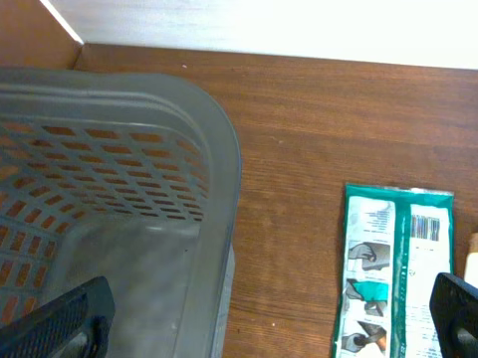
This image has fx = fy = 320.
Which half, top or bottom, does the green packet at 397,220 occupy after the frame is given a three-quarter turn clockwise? top
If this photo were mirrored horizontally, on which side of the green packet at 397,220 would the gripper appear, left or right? right
